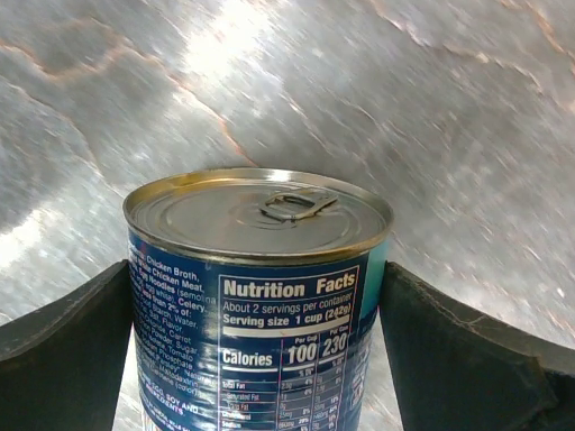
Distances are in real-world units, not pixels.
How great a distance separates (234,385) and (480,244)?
4.87 inches

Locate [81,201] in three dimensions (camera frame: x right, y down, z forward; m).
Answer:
(-0.094, -0.006, 0.196)

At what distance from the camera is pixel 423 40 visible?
0.162m

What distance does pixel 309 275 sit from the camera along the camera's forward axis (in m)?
0.108

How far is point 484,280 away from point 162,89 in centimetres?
15.7

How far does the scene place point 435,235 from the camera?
0.186 m

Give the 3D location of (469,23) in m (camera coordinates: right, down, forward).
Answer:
(0.064, -0.068, 0.159)

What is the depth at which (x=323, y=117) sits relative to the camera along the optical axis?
17.4 cm

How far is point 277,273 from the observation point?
0.345ft

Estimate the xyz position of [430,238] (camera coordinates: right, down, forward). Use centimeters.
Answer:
(6.0, 1.0, 18.7)

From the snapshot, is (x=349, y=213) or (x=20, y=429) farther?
(x=349, y=213)

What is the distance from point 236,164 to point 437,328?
4.33 inches

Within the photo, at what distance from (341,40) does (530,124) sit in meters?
0.077

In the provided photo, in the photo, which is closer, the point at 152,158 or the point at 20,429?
the point at 20,429

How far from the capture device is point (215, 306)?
107 millimetres

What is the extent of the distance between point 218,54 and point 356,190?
0.075 meters

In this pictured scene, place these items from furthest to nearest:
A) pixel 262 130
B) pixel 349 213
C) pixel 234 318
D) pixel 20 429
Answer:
1. pixel 262 130
2. pixel 349 213
3. pixel 234 318
4. pixel 20 429

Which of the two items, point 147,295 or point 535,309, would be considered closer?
point 147,295

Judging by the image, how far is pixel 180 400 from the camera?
0.117 metres

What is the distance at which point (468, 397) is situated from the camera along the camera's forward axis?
0.283 ft

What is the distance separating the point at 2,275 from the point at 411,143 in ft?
0.674

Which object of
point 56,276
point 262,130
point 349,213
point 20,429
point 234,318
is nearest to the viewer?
point 20,429

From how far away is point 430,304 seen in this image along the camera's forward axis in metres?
0.107
